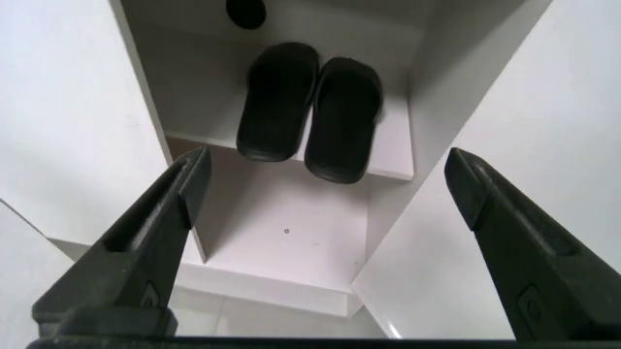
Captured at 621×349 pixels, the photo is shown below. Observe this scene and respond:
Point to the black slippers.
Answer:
[279,109]

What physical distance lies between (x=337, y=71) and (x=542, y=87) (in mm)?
219

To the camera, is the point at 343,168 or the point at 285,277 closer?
the point at 343,168

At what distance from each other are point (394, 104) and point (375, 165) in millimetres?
102

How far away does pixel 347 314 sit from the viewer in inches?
20.82

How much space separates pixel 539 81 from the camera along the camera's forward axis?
19.0 centimetres

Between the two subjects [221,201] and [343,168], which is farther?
[221,201]

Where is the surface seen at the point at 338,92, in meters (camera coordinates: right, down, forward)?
(0.033, -0.093, 0.362)

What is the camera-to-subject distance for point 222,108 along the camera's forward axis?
0.377 metres

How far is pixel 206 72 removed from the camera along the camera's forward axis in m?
0.408

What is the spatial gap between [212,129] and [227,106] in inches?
1.54

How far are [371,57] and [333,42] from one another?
0.187 ft

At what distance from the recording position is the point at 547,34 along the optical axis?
6.81 inches

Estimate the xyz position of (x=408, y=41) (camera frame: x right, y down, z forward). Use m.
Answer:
(0.130, -0.173, 0.411)

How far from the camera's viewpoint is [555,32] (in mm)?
171

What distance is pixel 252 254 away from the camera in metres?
0.463

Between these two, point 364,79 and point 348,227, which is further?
point 348,227

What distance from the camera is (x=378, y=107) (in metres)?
0.356
